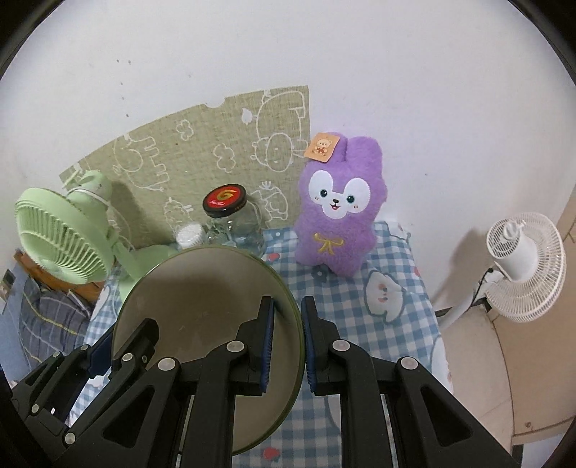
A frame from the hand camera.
For the purple plush toy, the width is 12.2cm.
Looking through the camera, the purple plush toy is about 30.8cm away.
